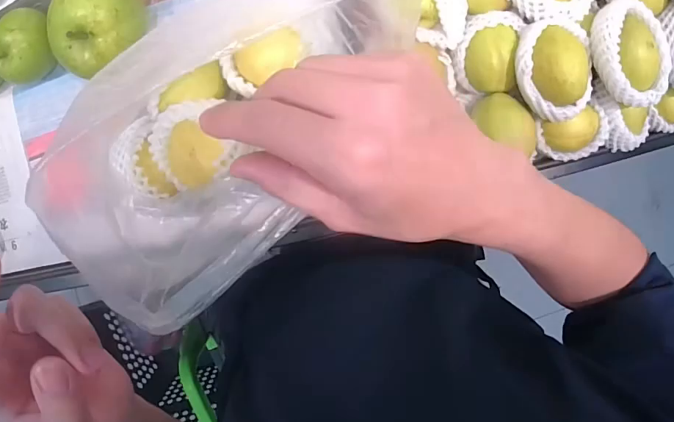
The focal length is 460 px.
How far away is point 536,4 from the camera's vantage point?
0.34 meters

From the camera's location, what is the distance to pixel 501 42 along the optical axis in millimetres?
367

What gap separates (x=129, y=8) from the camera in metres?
0.33

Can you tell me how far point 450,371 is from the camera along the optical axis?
27.0cm

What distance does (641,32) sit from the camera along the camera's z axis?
32.0 cm

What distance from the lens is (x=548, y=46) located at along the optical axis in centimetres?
33.8

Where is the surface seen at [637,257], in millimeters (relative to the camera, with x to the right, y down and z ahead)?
(217, 38, 278)

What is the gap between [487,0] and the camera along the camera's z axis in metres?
0.36

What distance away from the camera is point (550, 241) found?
0.785 feet

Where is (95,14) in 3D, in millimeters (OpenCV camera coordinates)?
(-201, -155, 309)

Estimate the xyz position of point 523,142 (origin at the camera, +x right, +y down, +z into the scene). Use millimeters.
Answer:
(166, -60, 379)

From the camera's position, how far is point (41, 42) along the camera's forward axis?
0.35m
